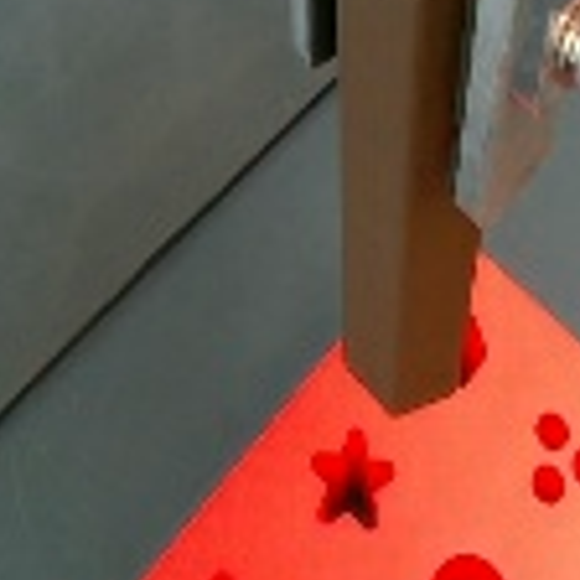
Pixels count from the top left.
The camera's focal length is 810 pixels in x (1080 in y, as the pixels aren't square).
From the viewpoint of this shot, is the surface at (479,520) under 0.17 metres away?
a: No b: Yes
a
From the viewpoint of this shot, is the surface at (28,365) under 0.3 metres away?
a: No b: Yes
a
From the viewpoint of this shot, is the surface at (546,12) under 0.15 metres away?
a: No b: Yes
b
From the viewpoint of this shot, is the surface at (484,504) under 0.7 metres away?
a: No b: Yes
b
From the viewpoint of this shot, is the surface at (69,245) under 0.7 metres away?
a: Yes b: No
a
From the viewpoint of this shot, is the surface at (54,277) under 0.2 metres away?
a: No b: Yes
a
Give me the depth of the surface at (152,447).
a: 0.439 metres b: 0.670 metres
a
